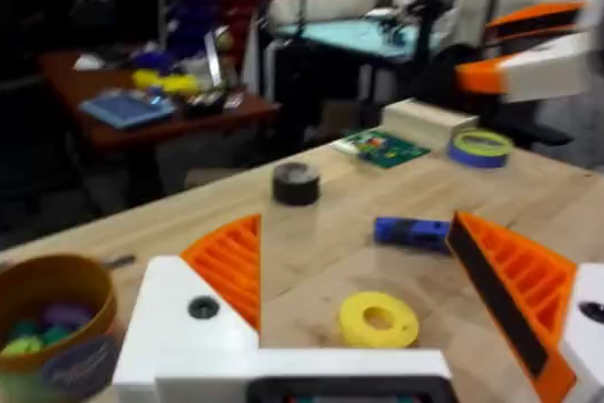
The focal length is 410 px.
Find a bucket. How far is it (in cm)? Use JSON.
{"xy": [61, 374], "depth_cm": 37.1}
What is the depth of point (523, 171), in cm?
85.1
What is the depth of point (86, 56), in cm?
226.8
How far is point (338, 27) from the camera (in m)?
2.52
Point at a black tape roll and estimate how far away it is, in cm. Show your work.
Pixel: (295, 183)
Edge pixels: (273, 184), (318, 184)
Apparent span = 318 - 273 = 45 px
Physical span ≈ 7.9 cm
Distance = focal length × physical span / apparent span = 410 × 7.9 / 45 = 72.0 cm
